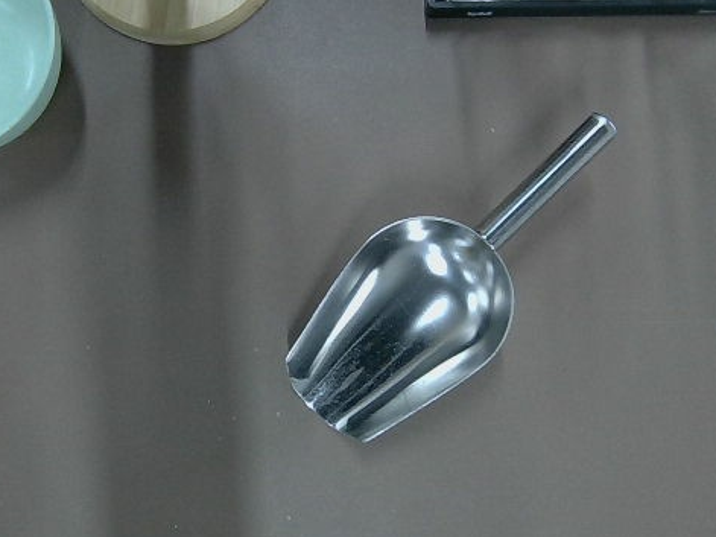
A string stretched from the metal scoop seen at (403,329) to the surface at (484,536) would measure 14.0 cm.
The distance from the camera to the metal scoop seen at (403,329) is 41.9 cm.
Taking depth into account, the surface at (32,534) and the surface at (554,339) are 34.7 cm apart.
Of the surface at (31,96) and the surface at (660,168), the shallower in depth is the surface at (31,96).
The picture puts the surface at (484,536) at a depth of 43.9 cm.
